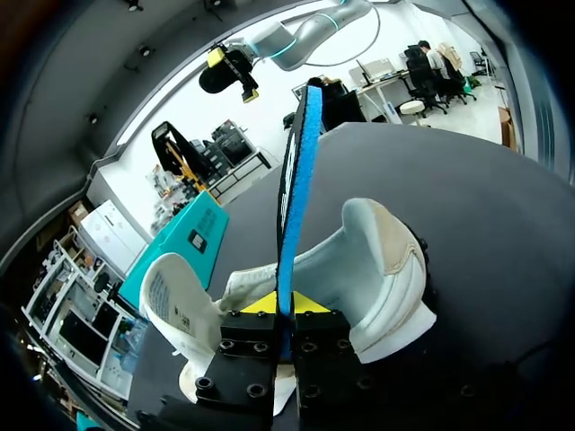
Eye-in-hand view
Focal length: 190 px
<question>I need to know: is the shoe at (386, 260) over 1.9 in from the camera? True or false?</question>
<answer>true</answer>
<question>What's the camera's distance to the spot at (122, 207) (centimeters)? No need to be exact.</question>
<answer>approximately 239 cm</answer>
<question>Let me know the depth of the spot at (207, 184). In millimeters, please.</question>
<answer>approximately 2590 mm</answer>
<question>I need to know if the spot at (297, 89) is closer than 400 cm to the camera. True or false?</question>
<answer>true</answer>
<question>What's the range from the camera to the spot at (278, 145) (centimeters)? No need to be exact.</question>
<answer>approximately 285 cm</answer>
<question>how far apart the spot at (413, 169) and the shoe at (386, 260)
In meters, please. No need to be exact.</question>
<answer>approximately 0.28 m</answer>
